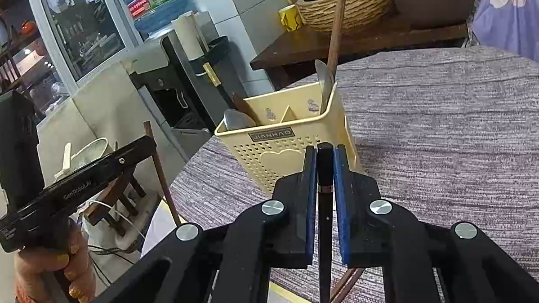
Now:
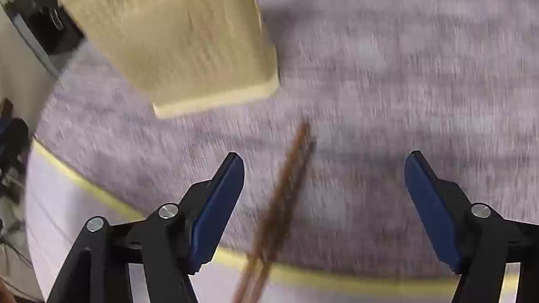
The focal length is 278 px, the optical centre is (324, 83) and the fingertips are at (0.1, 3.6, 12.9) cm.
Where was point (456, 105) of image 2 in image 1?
[486, 223]
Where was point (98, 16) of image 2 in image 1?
[245, 149]
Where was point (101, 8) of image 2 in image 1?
[247, 146]
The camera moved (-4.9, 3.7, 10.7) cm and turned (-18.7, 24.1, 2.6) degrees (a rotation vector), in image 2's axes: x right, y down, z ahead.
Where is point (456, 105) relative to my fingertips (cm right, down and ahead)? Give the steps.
In image 1: (486, 223)
Lens distortion: too large to triangulate
Depth by eye ≈ 20.7 cm
Right of the camera ≈ 10.8 cm
Down from the camera ≈ 1.8 cm
Offset = (right, down, depth) - fingertips = (10.8, 1.8, 20.7) - (0.1, 3.6, 12.9) = (10.7, -1.8, 7.8) cm
If I closed now, would that point be between the fingertips? no
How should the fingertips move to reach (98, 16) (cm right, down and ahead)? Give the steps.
In image 1: (245, 149)
Lens distortion: too large to triangulate
Depth by eye ≈ 14.0 cm
Right of the camera ≈ -15.5 cm
Down from the camera ≈ -4.6 cm
Offset = (right, down, depth) - fingertips = (-15.5, -4.6, 14.0) - (0.1, 3.6, 12.9) = (-15.6, -8.2, 1.1) cm
If I closed now, would that point be between the fingertips? no
